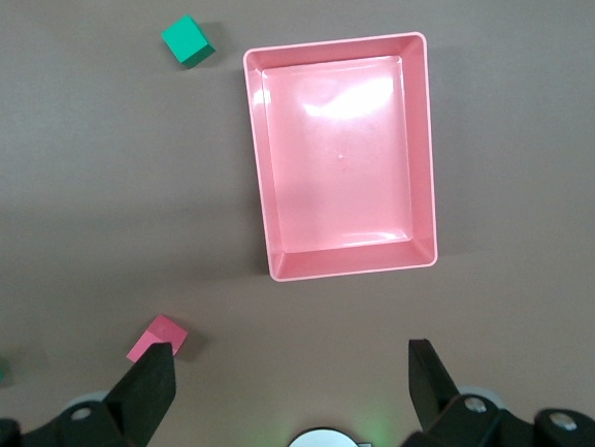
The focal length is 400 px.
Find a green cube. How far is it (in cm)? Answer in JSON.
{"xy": [186, 41], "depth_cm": 56.2}
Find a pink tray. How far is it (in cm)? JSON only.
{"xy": [340, 259], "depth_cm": 62.5}
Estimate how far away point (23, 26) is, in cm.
59.9
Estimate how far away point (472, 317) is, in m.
0.695
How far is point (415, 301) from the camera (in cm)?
68.9
